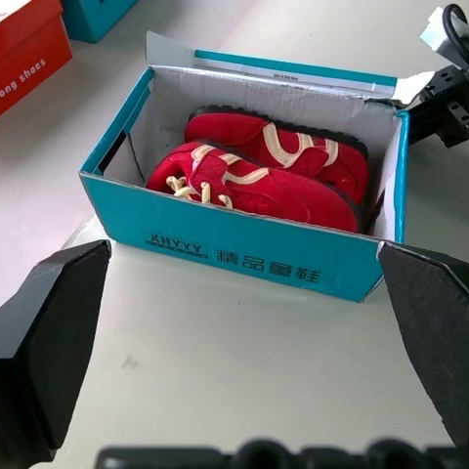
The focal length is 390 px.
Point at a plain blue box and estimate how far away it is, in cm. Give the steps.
Location: (326, 261)
Edges: (110, 125), (404, 196)
Apparent size = sqrt((404 - 110)^2 + (196 - 125)^2) = 302 px
Actual size ≈ 21.8 cm
Distance from the camera = focal length * actual size / apparent size = 390 * 21.8 / 302 = 28.2 cm
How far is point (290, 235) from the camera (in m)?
0.254
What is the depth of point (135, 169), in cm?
34.3
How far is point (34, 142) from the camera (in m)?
0.424
